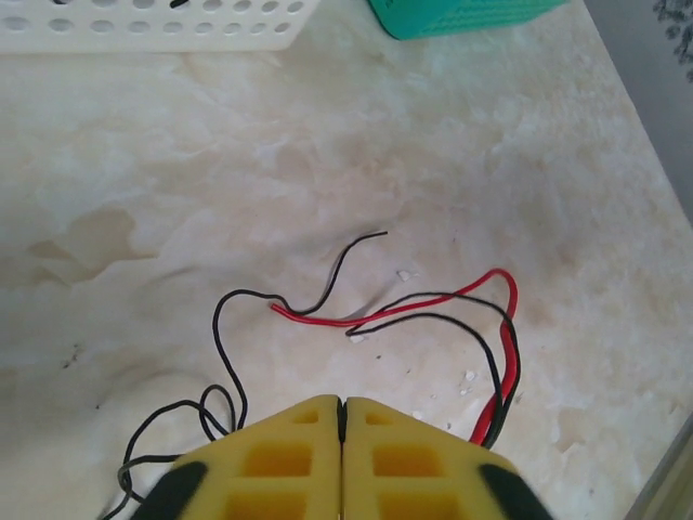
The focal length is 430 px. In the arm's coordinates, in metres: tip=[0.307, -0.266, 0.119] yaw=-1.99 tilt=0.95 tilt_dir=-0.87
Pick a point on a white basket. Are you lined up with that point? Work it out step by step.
White basket: at (35, 26)
Going straight down, the gripper lands at: (211, 420)
Error right in the picture ≈ -0.091 m
Error up in the picture ≈ 0.139 m
Picture right, in the arm's axes = (cos(yaw), sin(yaw)) = (cos(-1.99), sin(-1.99)) = (-0.407, -0.913)
Picture up, in the arm's axes = (-sin(yaw), cos(yaw)) = (0.913, -0.407)
Move = error right × picture right + error up × picture up = -0.091 × (-0.407, -0.913) + 0.139 × (0.913, -0.407) = (0.164, 0.027) m
Target = tip + move = (0.307, -0.266) + (0.164, 0.027) = (0.471, -0.239) m
Distance to move = √(0.164² + 0.027²) = 0.166 m
Lined up (within 0.02 m)? 0.166 ≥ 0.02, so no
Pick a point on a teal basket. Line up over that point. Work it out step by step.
Teal basket: at (405, 18)
Going straight down, the gripper lands at: (211, 420)
Error right in the picture ≈ 0.090 m
Error up in the picture ≈ 0.251 m
Picture right, in the arm's axes = (cos(yaw), sin(yaw)) = (cos(-1.99), sin(-1.99)) = (-0.407, -0.913)
Picture up, in the arm's axes = (-sin(yaw), cos(yaw)) = (0.913, -0.407)
Move = error right × picture right + error up × picture up = 0.090 × (-0.407, -0.913) + 0.251 × (0.913, -0.407) = (0.193, -0.184) m
Target = tip + move = (0.307, -0.266) + (0.193, -0.184) = (0.500, -0.450) m
Distance to move = √(0.193² + (-0.184)²) = 0.267 m
Lined up already (within 0.02 m)? 0.267 ≥ 0.02, so no
